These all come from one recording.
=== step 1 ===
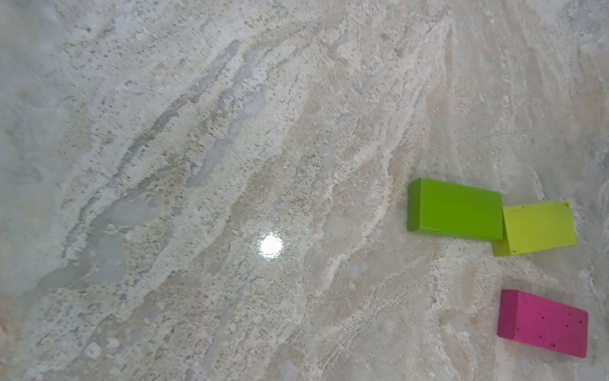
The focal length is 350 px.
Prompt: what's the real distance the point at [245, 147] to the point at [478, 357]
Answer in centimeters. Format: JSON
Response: {"value_cm": 18.2}

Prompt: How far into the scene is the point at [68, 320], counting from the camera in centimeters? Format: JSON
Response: {"value_cm": 16.7}

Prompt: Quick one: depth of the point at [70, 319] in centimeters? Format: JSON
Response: {"value_cm": 16.8}

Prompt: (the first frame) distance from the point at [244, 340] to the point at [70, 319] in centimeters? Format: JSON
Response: {"value_cm": 7.4}

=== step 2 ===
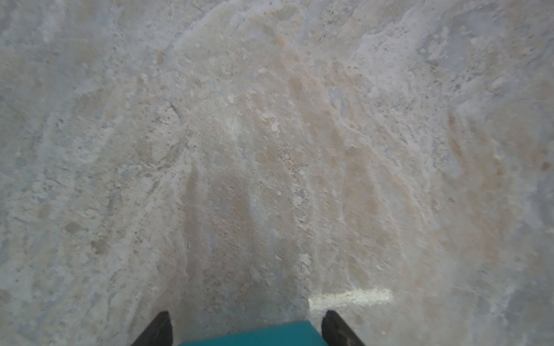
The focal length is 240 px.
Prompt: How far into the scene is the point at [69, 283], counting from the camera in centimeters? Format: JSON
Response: {"value_cm": 9.2}

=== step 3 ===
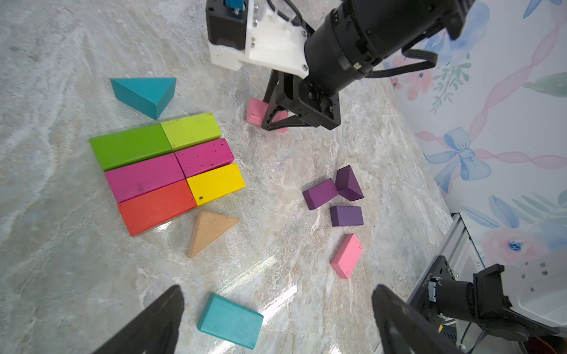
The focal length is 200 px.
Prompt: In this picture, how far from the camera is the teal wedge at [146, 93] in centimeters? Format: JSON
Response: {"value_cm": 19.7}

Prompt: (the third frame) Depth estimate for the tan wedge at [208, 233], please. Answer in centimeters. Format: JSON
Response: {"value_cm": 19.3}

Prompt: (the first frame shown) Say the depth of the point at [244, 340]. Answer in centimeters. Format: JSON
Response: {"value_cm": 17.9}

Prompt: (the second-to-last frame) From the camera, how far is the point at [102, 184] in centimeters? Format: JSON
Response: {"value_cm": 9.9}

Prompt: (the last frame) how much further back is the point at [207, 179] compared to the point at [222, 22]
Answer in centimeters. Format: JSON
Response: {"value_cm": 6.5}

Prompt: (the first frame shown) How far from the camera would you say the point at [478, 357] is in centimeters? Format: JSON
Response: {"value_cm": 20.2}

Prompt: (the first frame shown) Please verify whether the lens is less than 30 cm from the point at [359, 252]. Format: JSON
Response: {"value": true}

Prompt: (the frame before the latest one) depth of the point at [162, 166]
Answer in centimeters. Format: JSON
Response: {"value_cm": 10.5}

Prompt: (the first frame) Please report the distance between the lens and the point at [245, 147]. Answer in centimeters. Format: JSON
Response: {"value_cm": 19.8}

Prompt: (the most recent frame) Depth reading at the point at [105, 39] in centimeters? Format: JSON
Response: {"value_cm": 21.8}

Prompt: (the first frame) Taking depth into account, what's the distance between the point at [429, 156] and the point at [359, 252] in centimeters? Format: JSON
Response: {"value_cm": 7.7}

